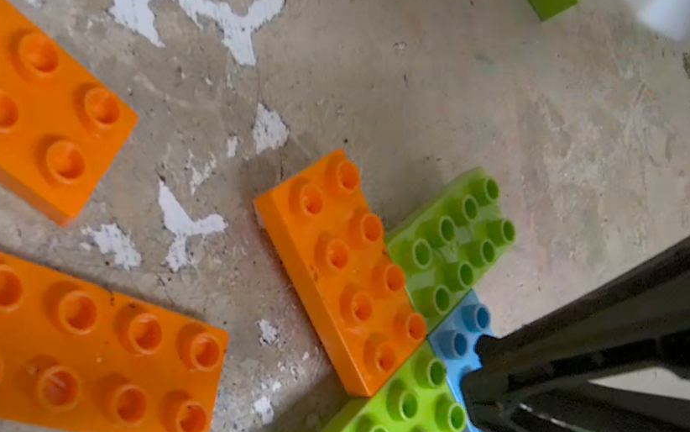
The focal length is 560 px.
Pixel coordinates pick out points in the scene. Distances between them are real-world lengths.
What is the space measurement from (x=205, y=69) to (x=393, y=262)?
3.09 inches

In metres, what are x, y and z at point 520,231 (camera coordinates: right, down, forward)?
(0.079, 0.009, 0.270)

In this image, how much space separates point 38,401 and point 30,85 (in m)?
0.066

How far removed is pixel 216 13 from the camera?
180mm

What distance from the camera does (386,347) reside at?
0.167 meters

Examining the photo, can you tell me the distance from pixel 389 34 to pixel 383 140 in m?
0.041

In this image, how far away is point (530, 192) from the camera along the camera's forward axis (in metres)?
0.282

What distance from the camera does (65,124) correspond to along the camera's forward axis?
13.0 centimetres

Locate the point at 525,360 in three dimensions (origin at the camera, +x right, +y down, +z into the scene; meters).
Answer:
(0.044, 0.034, 0.140)

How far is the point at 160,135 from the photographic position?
157 millimetres

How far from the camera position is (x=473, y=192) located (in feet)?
0.709

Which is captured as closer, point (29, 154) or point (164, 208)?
point (29, 154)

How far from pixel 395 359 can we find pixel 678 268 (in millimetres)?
74

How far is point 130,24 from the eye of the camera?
0.159 meters

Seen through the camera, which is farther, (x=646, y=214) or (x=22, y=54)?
(x=646, y=214)

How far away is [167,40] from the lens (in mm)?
166

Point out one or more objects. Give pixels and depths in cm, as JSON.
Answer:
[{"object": "pinwheel", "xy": [402, 361], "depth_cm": 17.3}]
